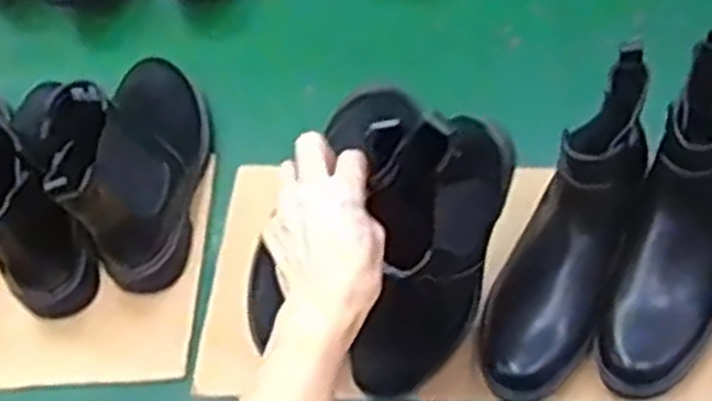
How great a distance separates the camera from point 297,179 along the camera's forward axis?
22.92 inches

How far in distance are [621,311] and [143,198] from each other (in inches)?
17.77

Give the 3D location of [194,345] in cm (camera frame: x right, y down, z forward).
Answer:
(-15.0, 13.8, 83.9)

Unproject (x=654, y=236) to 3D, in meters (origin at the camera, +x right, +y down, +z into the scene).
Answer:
(0.248, 0.029, 0.693)

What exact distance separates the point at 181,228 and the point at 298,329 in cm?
39.6

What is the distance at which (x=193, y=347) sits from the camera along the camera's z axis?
2.745 ft

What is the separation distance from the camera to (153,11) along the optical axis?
3.611 ft

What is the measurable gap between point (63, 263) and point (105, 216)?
7.1 cm

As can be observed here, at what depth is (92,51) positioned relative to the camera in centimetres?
110.8

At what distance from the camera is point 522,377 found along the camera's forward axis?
70.4cm

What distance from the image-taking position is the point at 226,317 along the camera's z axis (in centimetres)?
85.0

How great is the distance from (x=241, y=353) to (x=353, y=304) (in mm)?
314

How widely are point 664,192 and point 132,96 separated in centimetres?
53.0

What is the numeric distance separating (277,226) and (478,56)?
0.472 metres

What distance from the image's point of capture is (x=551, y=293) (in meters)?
0.699

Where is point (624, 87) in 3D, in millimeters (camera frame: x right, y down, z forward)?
(221, -93, 697)

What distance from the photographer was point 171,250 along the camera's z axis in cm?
85.1

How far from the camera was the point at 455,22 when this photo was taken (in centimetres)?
98.1
